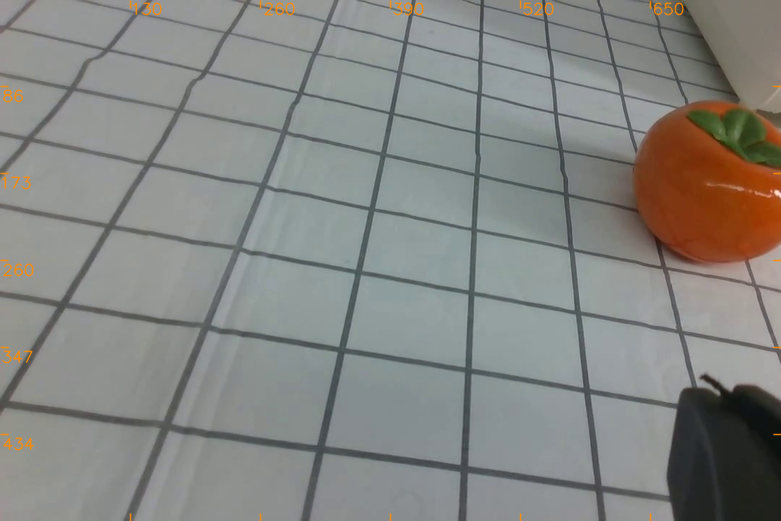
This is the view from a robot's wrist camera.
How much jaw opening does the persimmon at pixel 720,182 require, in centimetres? roughly 7.7 centimeters
